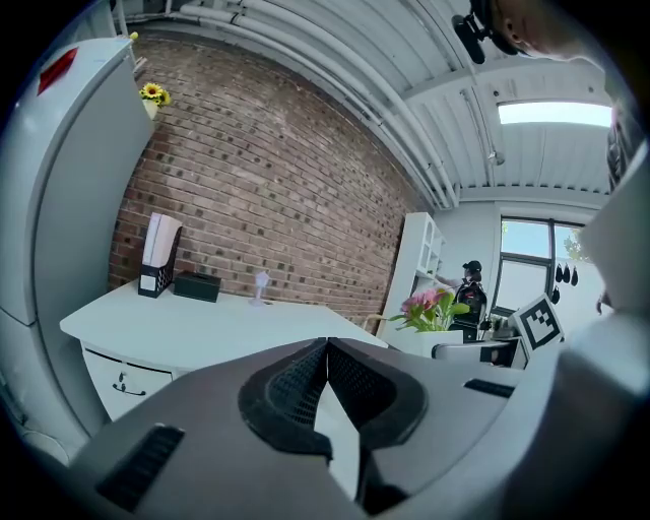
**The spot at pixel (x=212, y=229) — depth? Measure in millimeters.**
About 728 millimeters from the camera.

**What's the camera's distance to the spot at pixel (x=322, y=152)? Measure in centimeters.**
It's about 104.8 centimeters away.

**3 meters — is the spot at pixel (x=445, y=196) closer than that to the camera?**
Yep.

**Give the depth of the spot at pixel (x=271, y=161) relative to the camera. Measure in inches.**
That's 33.8 inches.

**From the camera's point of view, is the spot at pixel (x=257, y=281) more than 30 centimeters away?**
Yep.

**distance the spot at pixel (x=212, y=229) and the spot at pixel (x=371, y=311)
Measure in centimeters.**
Close to 159.6 centimeters.

